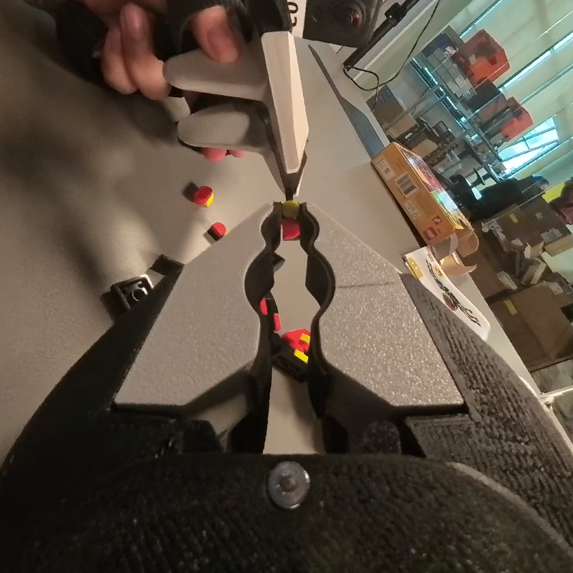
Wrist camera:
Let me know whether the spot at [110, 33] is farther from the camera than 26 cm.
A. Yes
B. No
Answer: B
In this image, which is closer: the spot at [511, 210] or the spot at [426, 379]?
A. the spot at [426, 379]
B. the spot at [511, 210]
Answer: A
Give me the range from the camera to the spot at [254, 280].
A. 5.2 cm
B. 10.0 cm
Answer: B
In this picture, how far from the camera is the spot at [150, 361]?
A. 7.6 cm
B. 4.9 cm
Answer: A
